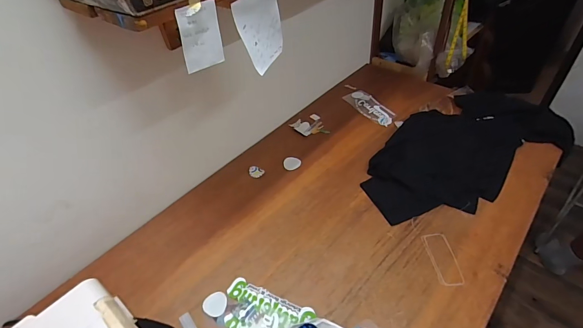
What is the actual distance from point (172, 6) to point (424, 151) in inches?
36.86

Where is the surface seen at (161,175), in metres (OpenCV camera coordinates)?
(-0.417, 0.036, 1.046)

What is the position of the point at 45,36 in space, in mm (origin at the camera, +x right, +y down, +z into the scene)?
(-539, -278, 716)

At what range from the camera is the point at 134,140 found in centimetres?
95.9

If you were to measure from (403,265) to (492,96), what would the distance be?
879mm

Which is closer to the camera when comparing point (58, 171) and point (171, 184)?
point (58, 171)

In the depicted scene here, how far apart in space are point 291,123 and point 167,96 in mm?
527

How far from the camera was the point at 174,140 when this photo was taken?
105.4 centimetres

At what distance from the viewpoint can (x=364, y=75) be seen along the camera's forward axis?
62.34 inches

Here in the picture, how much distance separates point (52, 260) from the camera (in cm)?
88.3

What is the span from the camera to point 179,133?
1.06 m

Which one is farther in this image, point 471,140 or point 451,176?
point 471,140

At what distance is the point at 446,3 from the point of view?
132.0 cm

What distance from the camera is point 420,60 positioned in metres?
1.48

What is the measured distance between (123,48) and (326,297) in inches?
32.07

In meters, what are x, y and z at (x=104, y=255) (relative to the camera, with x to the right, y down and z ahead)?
(-0.553, 0.270, 0.968)

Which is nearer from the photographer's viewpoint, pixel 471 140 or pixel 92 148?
pixel 92 148

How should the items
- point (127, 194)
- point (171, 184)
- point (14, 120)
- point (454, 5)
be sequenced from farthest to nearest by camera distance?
point (454, 5) → point (171, 184) → point (127, 194) → point (14, 120)

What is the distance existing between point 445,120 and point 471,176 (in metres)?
0.31

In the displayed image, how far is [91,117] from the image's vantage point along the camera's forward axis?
2.796ft

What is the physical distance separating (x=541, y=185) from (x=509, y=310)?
31.47 inches

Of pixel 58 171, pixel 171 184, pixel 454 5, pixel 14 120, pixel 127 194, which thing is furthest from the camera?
pixel 454 5

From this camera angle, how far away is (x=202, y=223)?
102.1cm
